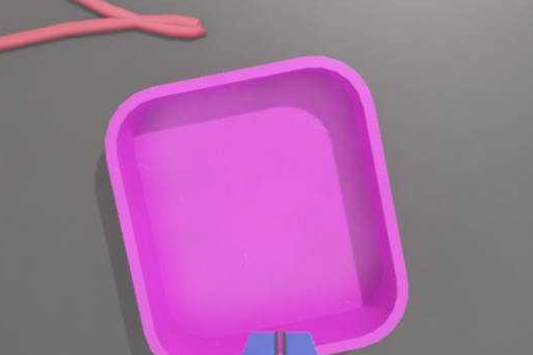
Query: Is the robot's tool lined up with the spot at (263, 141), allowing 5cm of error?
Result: Yes
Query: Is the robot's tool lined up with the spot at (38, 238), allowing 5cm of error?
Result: No
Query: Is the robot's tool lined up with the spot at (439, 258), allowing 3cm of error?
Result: No
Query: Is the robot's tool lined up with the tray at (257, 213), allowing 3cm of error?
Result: Yes
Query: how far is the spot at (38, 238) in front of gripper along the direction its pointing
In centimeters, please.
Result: 13.9cm
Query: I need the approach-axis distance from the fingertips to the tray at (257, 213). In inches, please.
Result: 5.5in
